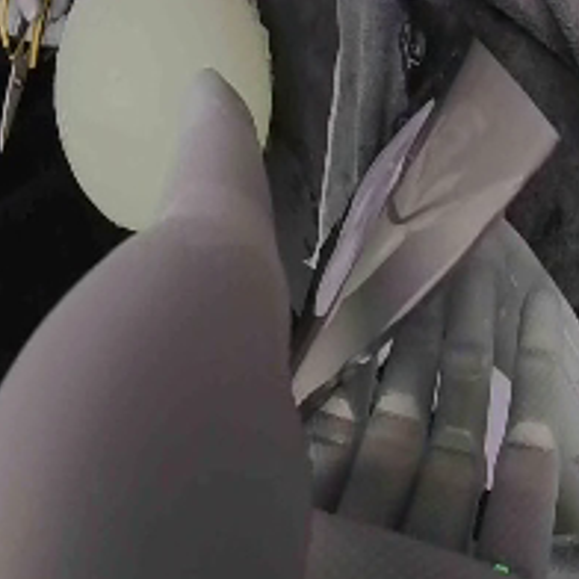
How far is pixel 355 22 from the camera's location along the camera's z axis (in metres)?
0.183

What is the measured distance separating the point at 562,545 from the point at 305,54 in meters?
0.274

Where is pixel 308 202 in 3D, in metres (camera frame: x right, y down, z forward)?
(0.016, -0.057, 0.323)

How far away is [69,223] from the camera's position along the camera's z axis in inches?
35.94

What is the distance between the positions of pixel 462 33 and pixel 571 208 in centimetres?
6.7

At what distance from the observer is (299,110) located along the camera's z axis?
277 millimetres

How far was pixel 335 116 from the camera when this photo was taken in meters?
0.241

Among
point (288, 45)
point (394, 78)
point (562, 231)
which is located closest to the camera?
point (562, 231)

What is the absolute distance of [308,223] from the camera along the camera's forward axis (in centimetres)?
33.7

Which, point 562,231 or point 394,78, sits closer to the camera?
point 562,231

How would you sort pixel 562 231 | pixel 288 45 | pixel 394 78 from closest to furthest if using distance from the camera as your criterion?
pixel 562 231
pixel 394 78
pixel 288 45

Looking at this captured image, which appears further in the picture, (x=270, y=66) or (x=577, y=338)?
(x=270, y=66)

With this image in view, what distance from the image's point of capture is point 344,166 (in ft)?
0.837

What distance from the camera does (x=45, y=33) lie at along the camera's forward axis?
12.93 inches

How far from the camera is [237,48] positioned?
0.233 m

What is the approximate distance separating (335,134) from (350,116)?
24mm

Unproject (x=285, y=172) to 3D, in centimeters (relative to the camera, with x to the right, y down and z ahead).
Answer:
(-0.3, -7.9, 33.6)

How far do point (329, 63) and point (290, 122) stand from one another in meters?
0.070

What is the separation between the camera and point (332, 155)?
0.263 metres

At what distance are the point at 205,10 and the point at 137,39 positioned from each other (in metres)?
0.043

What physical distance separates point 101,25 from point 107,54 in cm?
1.6

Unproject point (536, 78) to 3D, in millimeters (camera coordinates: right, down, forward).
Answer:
(89, -61, 124)
